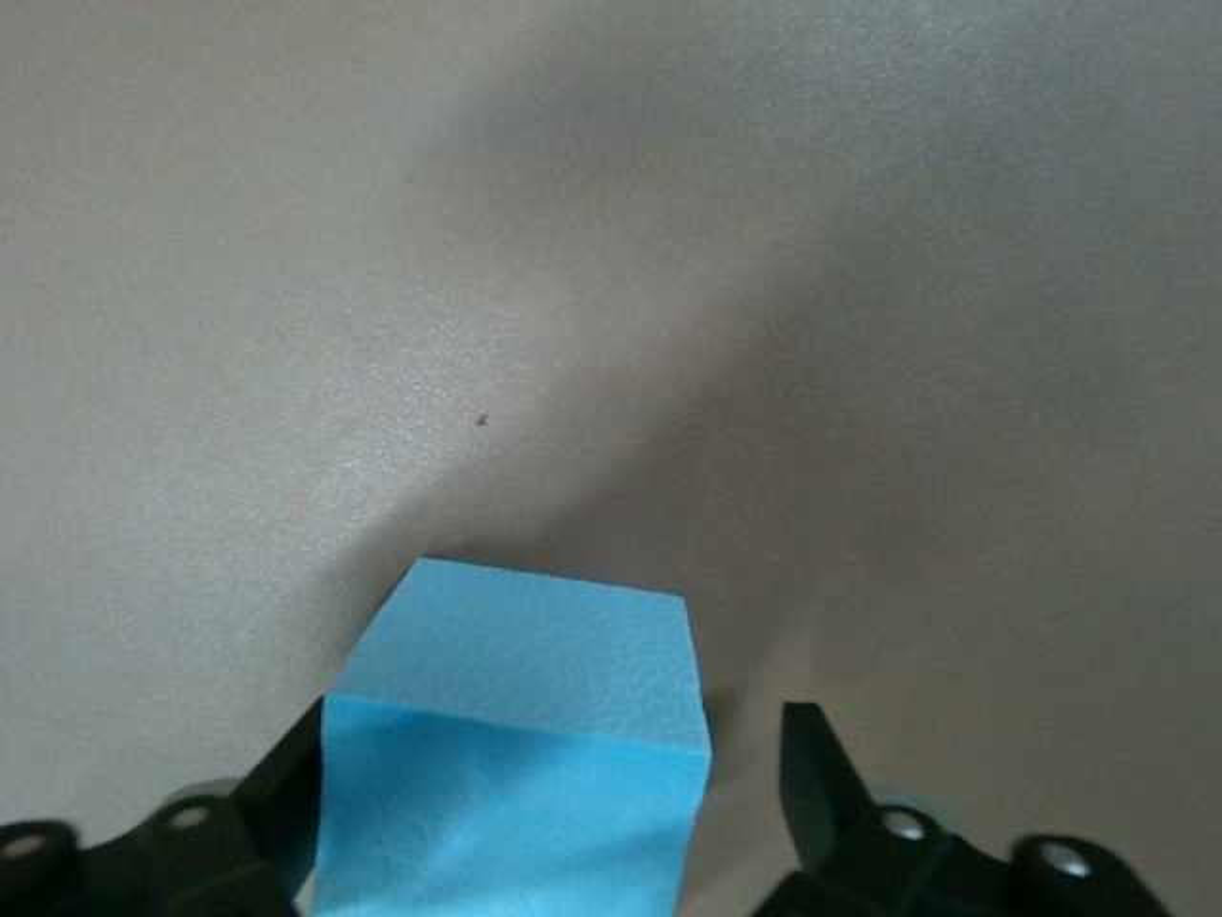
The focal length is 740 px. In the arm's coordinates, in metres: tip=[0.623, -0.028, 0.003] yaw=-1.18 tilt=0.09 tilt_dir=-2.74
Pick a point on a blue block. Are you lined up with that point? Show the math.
Blue block: at (516, 755)
Where the gripper would land: (571, 737)
Error right in the picture ≈ -0.004 m
Error up in the picture ≈ 0.030 m (as if seen from straight overhead; perspective puts the point's pixel below the landing spot)
Picture right, in the arm's axes = (cos(yaw), sin(yaw)) = (cos(-1.18), sin(-1.18)) = (0.381, -0.925)
Picture up, in the arm's axes = (-sin(yaw), cos(yaw)) = (0.925, 0.381)
Move = error right × picture right + error up × picture up = -0.004 × (0.381, -0.925) + 0.030 × (0.925, 0.381) = (0.026, 0.015) m
New position = tip + move = (0.623, -0.028) + (0.026, 0.015) = (0.649, -0.013) m
Distance to move = √(0.026² + 0.015²) = 0.030 m
Lined up (within 0.02 m)? 0.030 ≥ 0.02, so no
